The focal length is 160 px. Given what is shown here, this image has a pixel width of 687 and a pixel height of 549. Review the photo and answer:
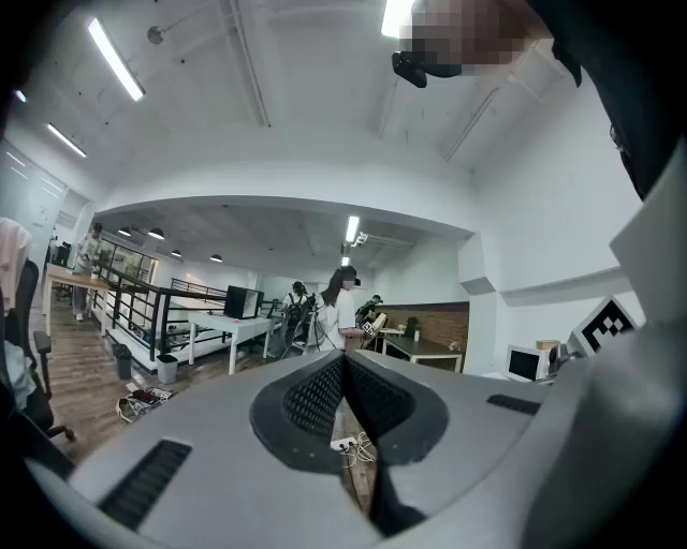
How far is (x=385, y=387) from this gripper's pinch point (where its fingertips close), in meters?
0.046

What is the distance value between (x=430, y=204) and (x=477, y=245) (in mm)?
679

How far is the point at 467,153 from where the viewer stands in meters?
1.462

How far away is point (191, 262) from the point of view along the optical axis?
15.571 feet

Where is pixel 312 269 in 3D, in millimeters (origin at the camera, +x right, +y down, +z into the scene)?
(-1032, -79, 5845)

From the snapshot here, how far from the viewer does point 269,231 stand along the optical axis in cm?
463.2

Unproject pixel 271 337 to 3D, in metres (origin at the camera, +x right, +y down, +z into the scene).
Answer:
(-1.453, 1.362, 3.074)

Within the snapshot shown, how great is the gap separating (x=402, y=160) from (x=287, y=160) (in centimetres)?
131.8

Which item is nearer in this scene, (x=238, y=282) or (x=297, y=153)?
(x=297, y=153)

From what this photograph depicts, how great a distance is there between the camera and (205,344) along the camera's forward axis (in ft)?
6.970

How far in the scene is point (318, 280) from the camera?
19.047ft

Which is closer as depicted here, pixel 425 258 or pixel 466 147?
pixel 466 147

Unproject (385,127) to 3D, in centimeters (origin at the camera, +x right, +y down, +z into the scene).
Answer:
(53.2, -172.6, 150.8)

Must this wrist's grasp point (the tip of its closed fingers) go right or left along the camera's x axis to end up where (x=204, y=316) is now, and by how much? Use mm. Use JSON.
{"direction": "left", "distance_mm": 1788}

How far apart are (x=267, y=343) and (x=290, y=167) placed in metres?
2.866

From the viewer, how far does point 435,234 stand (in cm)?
275.7

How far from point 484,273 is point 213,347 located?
12.910ft

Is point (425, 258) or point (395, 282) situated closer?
point (425, 258)

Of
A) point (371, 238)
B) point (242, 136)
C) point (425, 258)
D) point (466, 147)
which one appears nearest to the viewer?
point (466, 147)

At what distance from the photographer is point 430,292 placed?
8.895 ft

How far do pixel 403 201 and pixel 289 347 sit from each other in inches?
114.23

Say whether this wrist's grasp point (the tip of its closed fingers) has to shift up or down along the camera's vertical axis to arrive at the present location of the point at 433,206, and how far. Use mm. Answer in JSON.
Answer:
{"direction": "up", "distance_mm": 745}

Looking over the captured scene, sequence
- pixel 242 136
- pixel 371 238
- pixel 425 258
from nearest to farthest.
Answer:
pixel 242 136 < pixel 425 258 < pixel 371 238

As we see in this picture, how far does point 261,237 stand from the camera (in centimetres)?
512.5

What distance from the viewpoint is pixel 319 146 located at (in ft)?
5.257

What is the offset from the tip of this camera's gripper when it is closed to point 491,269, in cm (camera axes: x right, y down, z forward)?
(150.5, -7.5, 118.2)

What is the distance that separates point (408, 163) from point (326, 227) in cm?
293.4
